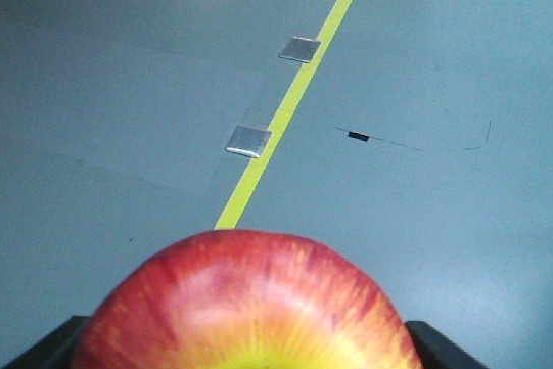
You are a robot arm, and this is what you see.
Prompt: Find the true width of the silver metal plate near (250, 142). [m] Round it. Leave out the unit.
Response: 0.11

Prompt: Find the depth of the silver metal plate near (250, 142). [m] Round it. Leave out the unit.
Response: 1.56

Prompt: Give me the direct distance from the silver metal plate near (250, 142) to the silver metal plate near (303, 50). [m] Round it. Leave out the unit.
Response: 0.44

